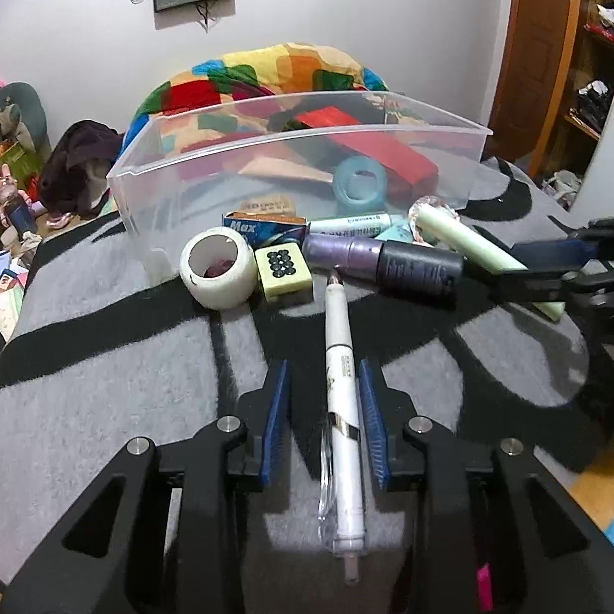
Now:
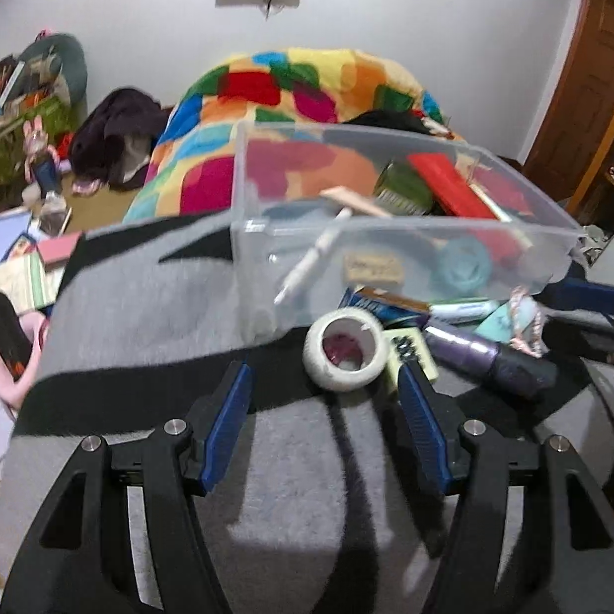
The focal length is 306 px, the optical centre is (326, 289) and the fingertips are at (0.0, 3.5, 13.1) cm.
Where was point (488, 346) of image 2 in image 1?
[372, 244]
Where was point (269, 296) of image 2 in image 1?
[160, 237]
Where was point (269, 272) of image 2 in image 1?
[155, 216]
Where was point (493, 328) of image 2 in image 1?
[390, 236]
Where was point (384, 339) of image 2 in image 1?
[250, 249]
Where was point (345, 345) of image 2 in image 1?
[223, 265]
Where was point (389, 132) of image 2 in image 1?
[301, 94]
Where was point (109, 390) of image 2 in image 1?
[48, 341]
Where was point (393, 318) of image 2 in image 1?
[269, 237]
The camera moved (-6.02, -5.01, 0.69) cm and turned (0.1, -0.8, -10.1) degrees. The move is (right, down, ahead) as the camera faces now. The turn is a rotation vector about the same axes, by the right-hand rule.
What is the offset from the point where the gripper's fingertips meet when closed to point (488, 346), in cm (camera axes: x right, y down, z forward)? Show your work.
Match in image 1: (372, 244)
Lens distortion: too large to triangulate
Estimated depth ≈ 15.1 cm
Right of the camera ≈ 9.0 cm
Down from the camera ≈ 3.2 cm
From the fingertips = (right, down, depth) - fingertips = (9.0, 3.2, 15.1) - (0.0, 3.5, 13.1) = (9.0, -0.3, 2.0) cm
Would the fingertips close on that exact spot? no
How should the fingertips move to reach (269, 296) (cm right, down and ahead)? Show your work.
Match in image 1: (160, 237)
Lens distortion: too large to triangulate
Estimated depth ≈ 14.6 cm
Right of the camera = (x - centre x) × depth / focal length = (269 - 326) × 14.6 / 306 = -2.7 cm
Down from the camera = (y - centre y) × depth / focal length = (296 - 289) × 14.6 / 306 = 0.3 cm
From the fingertips = (right, down, depth) - fingertips = (-2.7, 0.3, 14.6) - (0.0, 3.5, 13.1) = (-2.7, -3.2, 1.5) cm
Would the fingertips close on that exact spot? no
